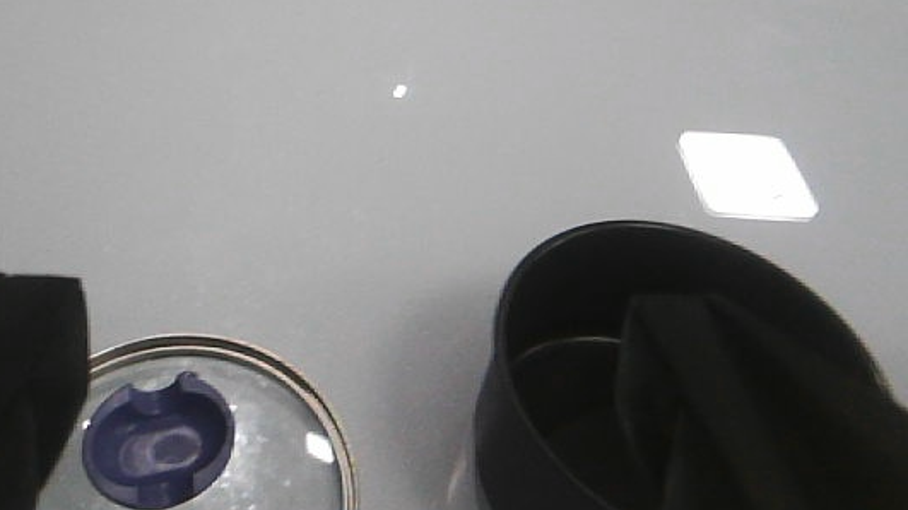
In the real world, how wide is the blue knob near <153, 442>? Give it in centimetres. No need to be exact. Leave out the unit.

6

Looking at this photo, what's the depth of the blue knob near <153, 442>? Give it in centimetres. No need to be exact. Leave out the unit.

35

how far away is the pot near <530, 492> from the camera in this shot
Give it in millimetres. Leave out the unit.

345

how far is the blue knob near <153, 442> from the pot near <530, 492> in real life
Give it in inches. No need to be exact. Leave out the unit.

6

